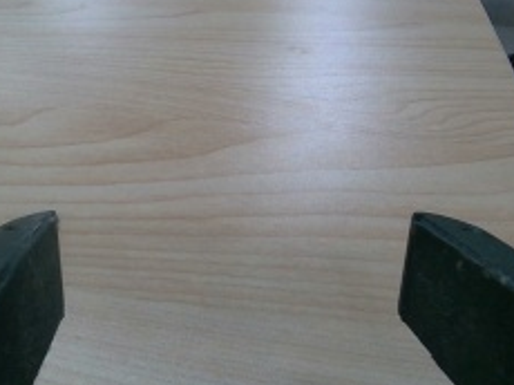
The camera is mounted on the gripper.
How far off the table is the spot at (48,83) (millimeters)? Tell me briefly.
Measured up from the table, the spot at (48,83) is at 0 mm.
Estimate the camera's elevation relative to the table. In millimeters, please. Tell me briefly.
The lens's height over the table is 122 mm.
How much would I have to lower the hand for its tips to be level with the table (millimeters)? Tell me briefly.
To bring its tips level with the table, the hand must descend 34 mm.
